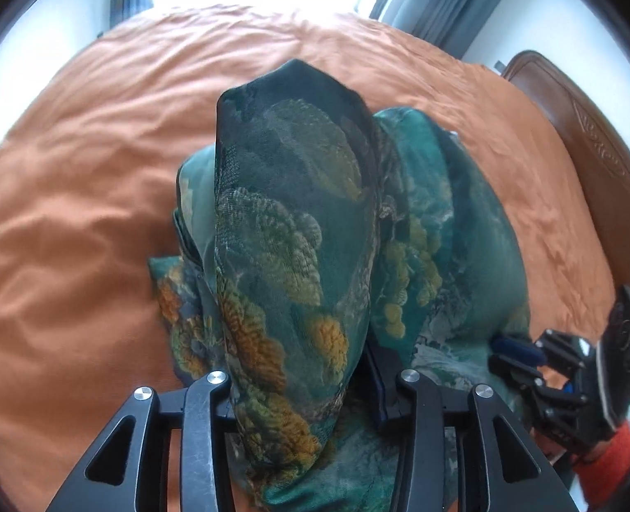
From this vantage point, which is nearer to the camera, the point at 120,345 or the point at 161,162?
the point at 120,345

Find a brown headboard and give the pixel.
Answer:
[580, 126]

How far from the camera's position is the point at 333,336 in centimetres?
7.0

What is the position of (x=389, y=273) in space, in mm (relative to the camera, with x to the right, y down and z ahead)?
(32, 8, 104)

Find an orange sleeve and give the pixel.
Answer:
[609, 456]

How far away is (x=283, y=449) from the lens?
0.062 meters

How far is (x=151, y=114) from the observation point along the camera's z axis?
0.572 ft

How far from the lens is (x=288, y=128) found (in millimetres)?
69

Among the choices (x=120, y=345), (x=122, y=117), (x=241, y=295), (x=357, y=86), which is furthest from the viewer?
(x=357, y=86)

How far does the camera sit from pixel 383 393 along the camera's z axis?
0.236ft

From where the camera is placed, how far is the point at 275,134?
68mm

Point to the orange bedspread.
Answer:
(78, 188)

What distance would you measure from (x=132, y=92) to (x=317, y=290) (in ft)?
1.015

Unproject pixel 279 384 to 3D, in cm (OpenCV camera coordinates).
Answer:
(-1.0, 3.6, 6.5)

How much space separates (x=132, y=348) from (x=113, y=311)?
0.025 meters

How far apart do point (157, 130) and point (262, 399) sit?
0.718ft

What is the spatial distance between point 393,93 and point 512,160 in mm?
381

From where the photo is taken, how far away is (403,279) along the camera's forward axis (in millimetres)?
105

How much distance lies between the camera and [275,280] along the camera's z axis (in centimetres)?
6.6

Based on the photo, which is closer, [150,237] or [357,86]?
[150,237]
